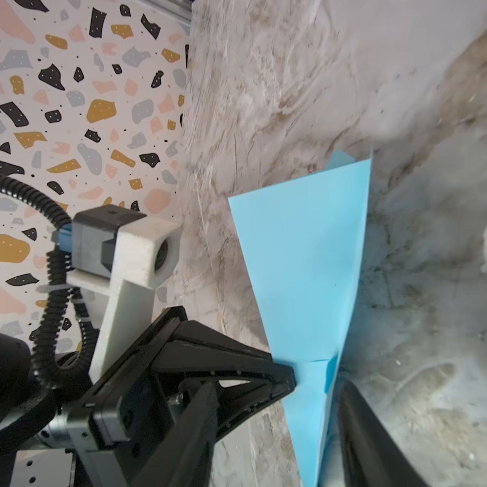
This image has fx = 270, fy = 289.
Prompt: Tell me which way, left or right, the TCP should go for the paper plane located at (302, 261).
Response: right

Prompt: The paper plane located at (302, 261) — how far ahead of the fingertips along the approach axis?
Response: 5.3 cm

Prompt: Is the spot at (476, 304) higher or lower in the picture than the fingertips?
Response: higher

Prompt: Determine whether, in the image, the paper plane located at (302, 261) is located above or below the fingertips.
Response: above

